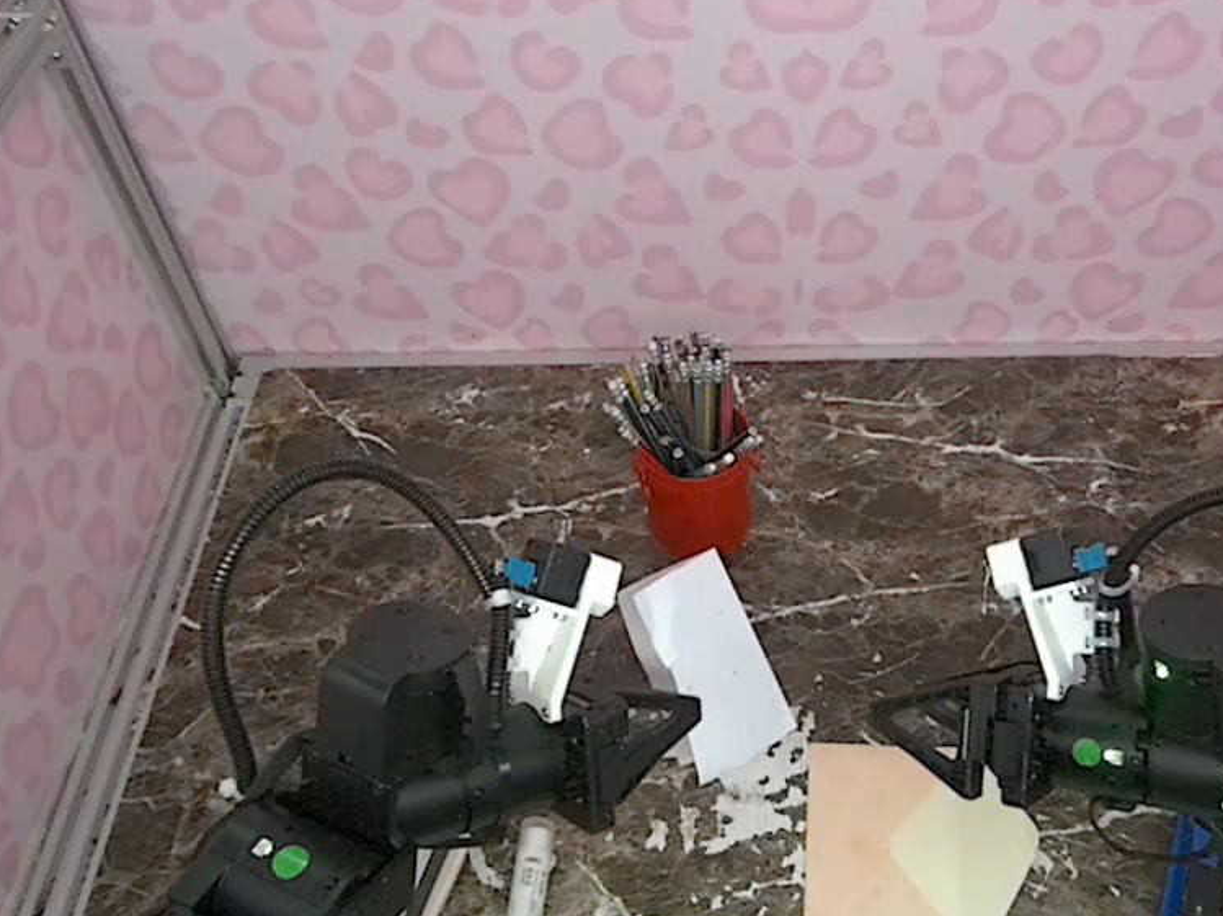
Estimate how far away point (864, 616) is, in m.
1.04
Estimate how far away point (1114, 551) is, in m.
0.67
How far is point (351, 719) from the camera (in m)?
0.54
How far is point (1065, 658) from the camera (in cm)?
68.3
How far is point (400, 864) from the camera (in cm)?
54.9
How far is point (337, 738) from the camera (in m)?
0.55
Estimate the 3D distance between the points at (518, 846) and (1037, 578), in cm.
44.8
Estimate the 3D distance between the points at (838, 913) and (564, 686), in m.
0.35
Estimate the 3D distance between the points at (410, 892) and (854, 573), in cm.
56.8
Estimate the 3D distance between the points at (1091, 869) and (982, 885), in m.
0.09
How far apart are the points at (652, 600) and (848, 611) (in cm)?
35.4
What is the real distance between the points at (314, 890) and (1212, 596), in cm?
44.1
